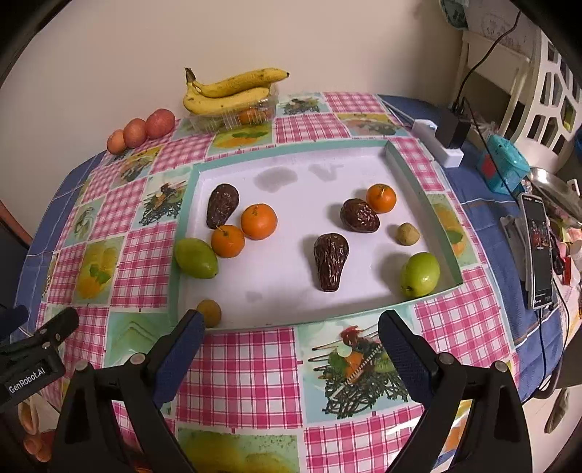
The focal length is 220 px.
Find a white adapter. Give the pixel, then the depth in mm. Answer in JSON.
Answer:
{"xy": [449, 158], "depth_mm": 278}

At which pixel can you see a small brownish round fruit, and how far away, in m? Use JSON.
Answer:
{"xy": [407, 234], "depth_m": 0.212}

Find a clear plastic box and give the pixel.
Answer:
[233,118]

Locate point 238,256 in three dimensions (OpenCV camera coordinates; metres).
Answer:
(-0.056, 0.007, 0.238)

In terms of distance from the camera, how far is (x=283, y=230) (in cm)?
24.9

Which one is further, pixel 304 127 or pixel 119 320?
pixel 304 127

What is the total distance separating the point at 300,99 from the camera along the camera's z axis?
17.09 inches

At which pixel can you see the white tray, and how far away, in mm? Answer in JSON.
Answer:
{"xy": [327, 159], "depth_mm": 303}

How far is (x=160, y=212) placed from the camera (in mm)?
293

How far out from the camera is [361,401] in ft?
0.501

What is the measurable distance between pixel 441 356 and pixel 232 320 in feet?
0.601

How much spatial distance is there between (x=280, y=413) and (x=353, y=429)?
0.210 ft

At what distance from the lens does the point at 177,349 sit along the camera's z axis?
0.075m

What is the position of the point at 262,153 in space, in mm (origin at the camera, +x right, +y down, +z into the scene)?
(-38, -135, 290)

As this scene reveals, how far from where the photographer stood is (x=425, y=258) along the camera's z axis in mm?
181

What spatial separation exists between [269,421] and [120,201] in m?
0.420

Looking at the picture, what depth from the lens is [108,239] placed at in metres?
0.280

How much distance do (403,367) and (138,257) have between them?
31.6 centimetres

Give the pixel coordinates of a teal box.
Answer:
[508,166]

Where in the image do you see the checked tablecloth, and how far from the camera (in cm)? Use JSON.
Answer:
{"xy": [240, 367], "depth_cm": 18.1}

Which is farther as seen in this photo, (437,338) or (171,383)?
(437,338)

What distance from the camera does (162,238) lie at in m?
0.268

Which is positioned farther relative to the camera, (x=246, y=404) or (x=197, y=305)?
(x=197, y=305)
